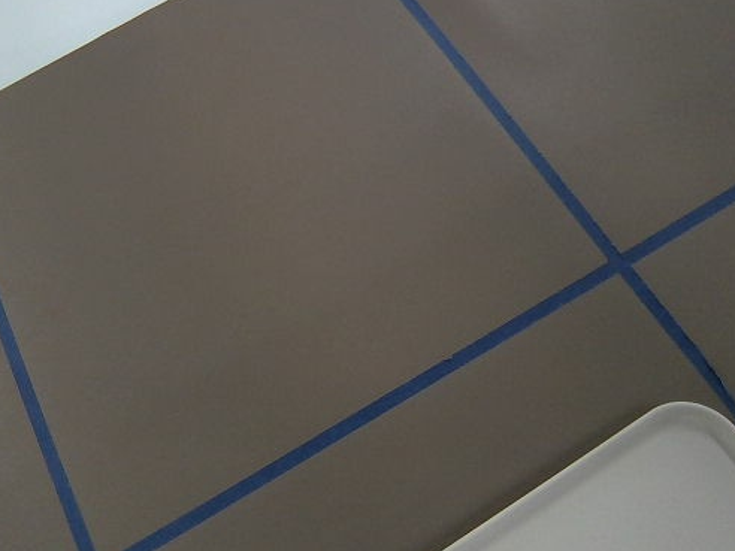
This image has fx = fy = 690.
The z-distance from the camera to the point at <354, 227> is 507 mm.
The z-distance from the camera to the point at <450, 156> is 518 mm.
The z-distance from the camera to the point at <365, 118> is 537 mm.
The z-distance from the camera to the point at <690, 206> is 484 mm.
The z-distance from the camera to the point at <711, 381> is 444 mm.
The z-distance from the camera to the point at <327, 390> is 469 mm.
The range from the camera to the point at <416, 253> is 495 mm.
